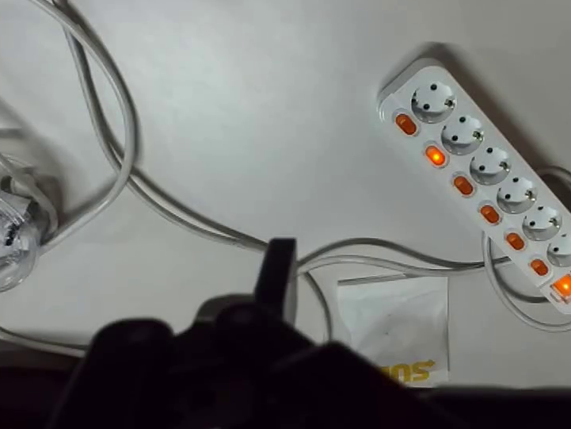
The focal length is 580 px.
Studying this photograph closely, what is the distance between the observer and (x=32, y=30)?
523 millimetres

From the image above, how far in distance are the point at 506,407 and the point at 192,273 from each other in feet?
1.870

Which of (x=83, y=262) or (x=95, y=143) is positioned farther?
(x=83, y=262)

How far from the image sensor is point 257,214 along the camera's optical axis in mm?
606

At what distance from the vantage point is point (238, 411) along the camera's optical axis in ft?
0.393

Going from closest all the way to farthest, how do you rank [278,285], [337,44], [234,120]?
[278,285] < [337,44] < [234,120]

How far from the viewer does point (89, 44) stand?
20.53 inches

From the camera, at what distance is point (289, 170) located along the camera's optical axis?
582 mm

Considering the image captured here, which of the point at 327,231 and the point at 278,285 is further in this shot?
the point at 327,231

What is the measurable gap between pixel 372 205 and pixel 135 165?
240 millimetres

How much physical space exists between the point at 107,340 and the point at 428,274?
1.819 feet

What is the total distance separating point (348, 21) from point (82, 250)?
14.17 inches

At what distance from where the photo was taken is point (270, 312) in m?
0.120

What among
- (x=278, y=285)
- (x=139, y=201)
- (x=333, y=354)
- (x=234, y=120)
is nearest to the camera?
(x=333, y=354)

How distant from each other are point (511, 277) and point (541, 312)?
0.064 metres

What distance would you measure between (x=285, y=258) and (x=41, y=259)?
0.558 m

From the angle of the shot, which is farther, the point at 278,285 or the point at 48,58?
the point at 48,58

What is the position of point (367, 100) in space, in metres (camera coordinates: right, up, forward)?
(0.078, 0.108, 0.543)

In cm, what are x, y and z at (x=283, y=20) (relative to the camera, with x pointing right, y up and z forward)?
(-0.2, 17.1, 51.1)

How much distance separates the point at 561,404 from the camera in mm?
91

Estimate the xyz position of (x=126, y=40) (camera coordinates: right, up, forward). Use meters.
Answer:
(-0.139, 0.154, 0.525)

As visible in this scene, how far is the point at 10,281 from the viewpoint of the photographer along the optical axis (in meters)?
0.573

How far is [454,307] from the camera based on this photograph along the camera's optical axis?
0.654 metres
